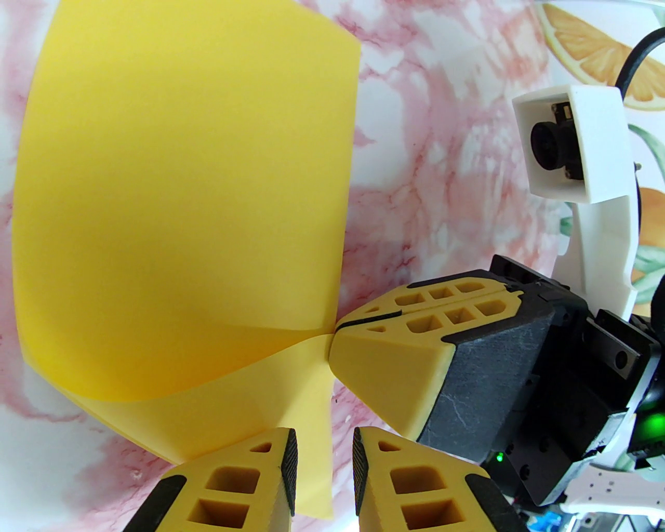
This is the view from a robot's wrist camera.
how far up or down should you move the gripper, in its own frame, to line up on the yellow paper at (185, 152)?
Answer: up: 7.2 centimetres
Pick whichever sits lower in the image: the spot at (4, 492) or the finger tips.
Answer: the spot at (4, 492)
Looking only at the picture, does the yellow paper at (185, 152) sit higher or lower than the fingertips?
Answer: higher
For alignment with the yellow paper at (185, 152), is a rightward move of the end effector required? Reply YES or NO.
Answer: NO
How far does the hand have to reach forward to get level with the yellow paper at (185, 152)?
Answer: ~2.0 centimetres
